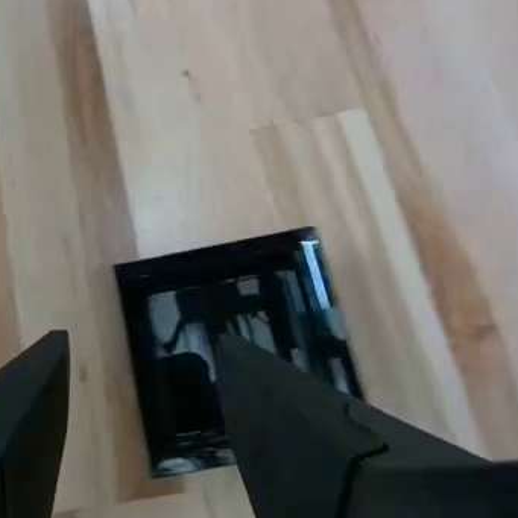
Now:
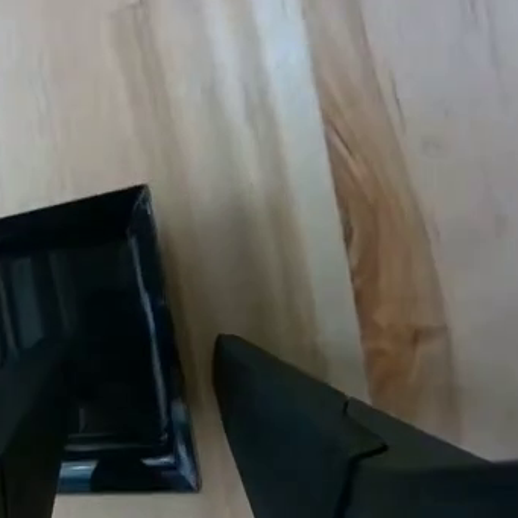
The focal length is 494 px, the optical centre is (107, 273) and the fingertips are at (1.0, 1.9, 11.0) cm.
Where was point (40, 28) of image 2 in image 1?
[199, 135]
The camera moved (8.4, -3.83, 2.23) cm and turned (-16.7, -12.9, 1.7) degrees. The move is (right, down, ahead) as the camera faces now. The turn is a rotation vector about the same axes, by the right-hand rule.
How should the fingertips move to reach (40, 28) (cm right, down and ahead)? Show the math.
In image 1: (199, 135)
Lens distortion: small
With the camera's turn undone = (199, 135) rotated by (16.7, 12.9, -1.7) degrees = (338, -64)
Disparity in x = 338 - 40 = 298 px
Pixels from centre = 338 - 107 = 231 px
Depth = (focal length * move right - pixels from centre * move ahead) / disparity = (494 * 8.4 - 231 * 2.23) / 298 = (4149.6 - 515.13) / 298 = 3634.47 / 298 = 12.2 cm
Right of the camera = (x - centre x) * depth / focal length = (40 - 107) * 12.2 / 494 = -1.7 cm
Down from the camera = (y - centre y) * depth / focal length = (28 - 273) * 12.2 / 494 = -6.1 cm
Offset = (right, down, depth) - fingertips = (-1.7, -6.1, 12.2) - (1.0, 1.9, 11.0) = (-2.7, -8.0, 1.2) cm
Would closing now pinch that exact spot? no
